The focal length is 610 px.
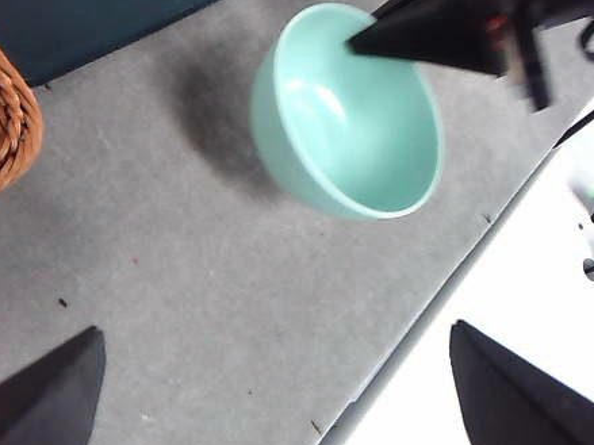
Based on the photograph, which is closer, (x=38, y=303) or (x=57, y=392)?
(x=57, y=392)

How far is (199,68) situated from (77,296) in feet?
0.546

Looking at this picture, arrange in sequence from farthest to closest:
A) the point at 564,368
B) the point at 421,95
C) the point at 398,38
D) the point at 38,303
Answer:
1. the point at 564,368
2. the point at 421,95
3. the point at 398,38
4. the point at 38,303

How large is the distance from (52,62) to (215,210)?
0.411ft

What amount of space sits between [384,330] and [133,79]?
8.89 inches

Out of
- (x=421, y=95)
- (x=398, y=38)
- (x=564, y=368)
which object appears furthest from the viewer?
(x=564, y=368)

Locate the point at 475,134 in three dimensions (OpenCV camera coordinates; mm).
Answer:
(147, -73, 509)

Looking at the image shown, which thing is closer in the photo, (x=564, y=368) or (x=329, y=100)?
(x=329, y=100)

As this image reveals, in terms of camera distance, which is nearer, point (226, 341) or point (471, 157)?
point (226, 341)

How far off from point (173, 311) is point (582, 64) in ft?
1.634

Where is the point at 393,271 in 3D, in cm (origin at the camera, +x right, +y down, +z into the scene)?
(6.6, 3.3, 42.5)

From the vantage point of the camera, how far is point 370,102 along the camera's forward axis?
0.387 m

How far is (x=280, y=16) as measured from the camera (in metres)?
0.441

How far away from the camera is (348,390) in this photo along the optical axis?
380mm

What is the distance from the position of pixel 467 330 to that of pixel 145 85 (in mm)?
302

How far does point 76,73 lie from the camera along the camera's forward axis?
1.152 feet

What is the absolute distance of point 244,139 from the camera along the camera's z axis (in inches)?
15.56

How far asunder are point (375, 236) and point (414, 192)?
0.249 ft

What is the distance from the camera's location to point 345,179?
1.285ft

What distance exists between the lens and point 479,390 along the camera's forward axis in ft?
0.353

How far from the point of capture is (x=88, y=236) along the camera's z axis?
32.8 cm

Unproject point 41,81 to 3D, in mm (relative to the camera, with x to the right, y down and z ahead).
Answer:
(-143, -79, 337)

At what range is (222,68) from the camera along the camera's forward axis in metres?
0.403
